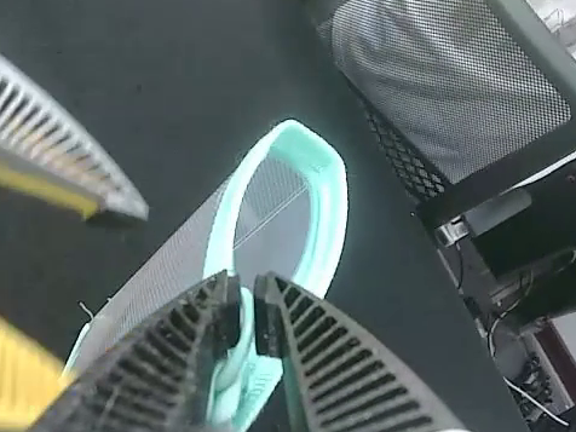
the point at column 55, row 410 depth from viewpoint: 84 millimetres
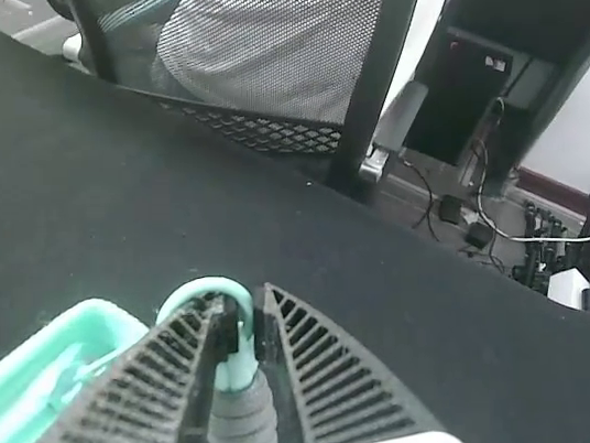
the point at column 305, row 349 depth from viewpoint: 105 millimetres
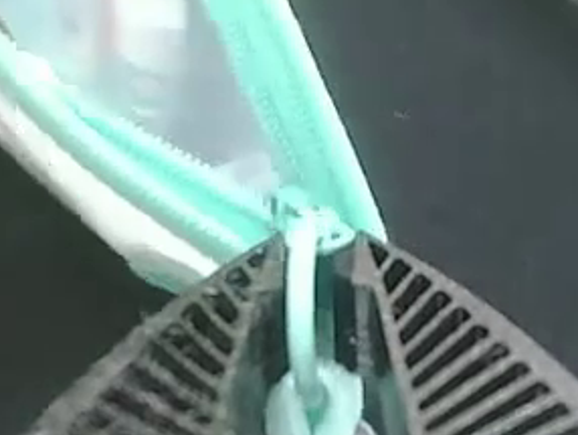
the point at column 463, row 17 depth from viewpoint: 413 millimetres
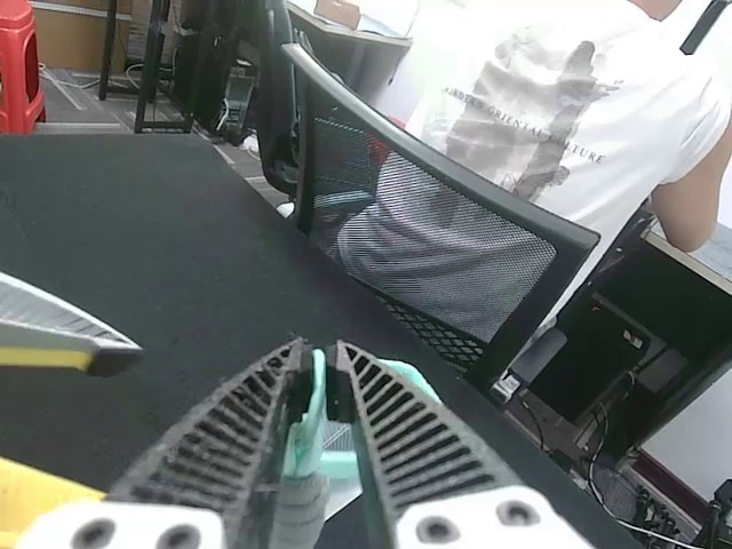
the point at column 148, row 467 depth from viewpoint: 81 millimetres
